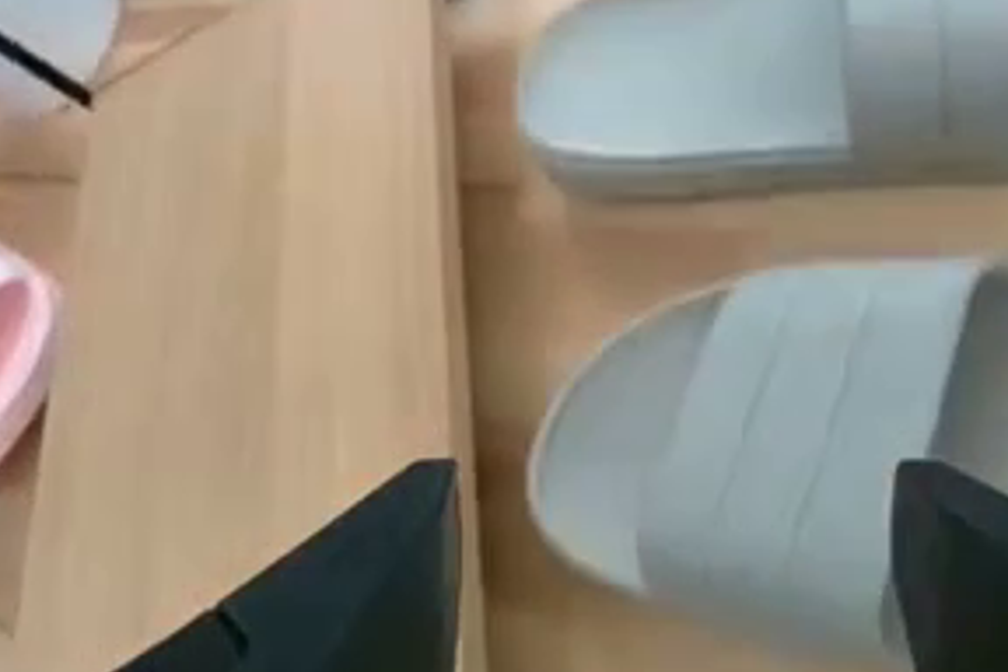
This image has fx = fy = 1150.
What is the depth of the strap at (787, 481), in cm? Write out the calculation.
Real span ≈ 8.9 cm
Edge pixels: (752, 627), (840, 266)
Span in the image = sqrt((840 - 752)^2 + (627 - 266)^2) = 372 px
Depth = focal length * real span / span in the image = 1150 * 8.9 / 372 = 27.5 cm
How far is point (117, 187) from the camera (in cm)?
49.5
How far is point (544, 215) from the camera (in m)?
0.415
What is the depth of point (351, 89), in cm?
42.4
